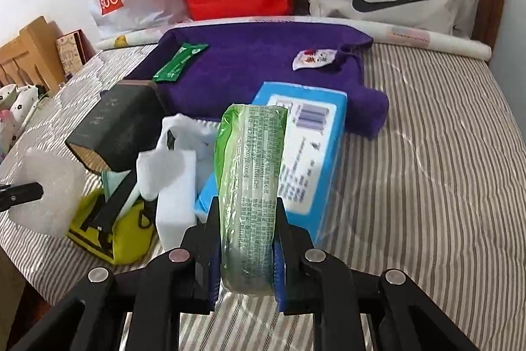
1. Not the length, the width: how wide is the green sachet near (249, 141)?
roughly 2.1 centimetres
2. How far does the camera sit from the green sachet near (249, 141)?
9.6 centimetres or so.
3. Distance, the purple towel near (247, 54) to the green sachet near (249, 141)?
It's about 36.0 centimetres.
